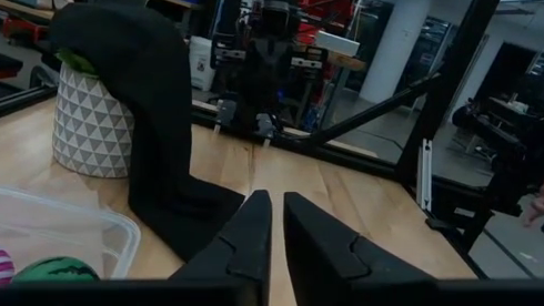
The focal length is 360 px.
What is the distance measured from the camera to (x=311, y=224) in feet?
0.272

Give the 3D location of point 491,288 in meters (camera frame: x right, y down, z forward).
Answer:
(0.021, 0.013, 0.037)

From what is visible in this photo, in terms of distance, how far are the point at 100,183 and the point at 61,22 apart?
197 mm

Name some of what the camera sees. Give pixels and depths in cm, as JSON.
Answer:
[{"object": "white patterned pot", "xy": [92, 123], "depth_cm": 41.8}]

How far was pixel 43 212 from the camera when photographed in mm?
335

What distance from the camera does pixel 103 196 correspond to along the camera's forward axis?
1.339 feet

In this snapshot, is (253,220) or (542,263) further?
(542,263)

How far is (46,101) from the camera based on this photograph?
63.3 centimetres

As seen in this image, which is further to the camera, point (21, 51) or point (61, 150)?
point (21, 51)

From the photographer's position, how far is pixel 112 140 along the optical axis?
43.0cm

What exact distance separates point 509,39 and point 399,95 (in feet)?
17.702

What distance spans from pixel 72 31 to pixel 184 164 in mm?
201

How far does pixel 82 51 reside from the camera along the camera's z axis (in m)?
0.382

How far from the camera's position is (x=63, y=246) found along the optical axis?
305 mm

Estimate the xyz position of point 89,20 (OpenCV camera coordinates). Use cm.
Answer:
(-21.4, -15.5, 40.2)

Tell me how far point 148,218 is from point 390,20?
17.588 ft

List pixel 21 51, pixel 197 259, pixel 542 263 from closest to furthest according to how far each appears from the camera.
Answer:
pixel 197 259 → pixel 542 263 → pixel 21 51

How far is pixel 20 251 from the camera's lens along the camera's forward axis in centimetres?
28.5
